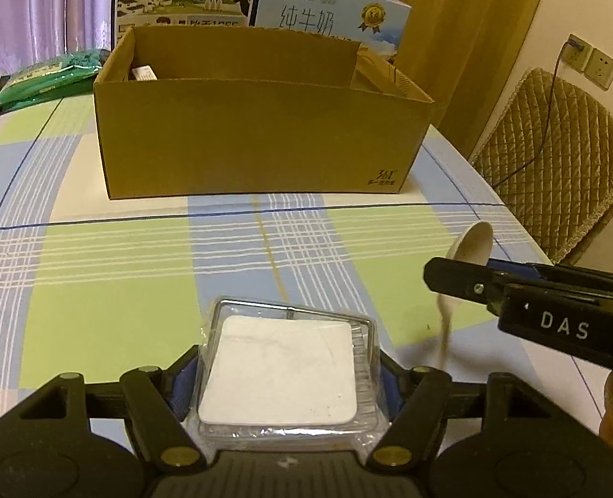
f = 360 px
- farther item, the spoon located at x=470, y=248 vs the worktop located at x=96, y=270: worktop
- more distant: the green pack located at x=47, y=78 or the brown box located at x=261, y=134: green pack
- depth offset the chair located at x=552, y=158 relative to point x=377, y=301 (millimetres): 423
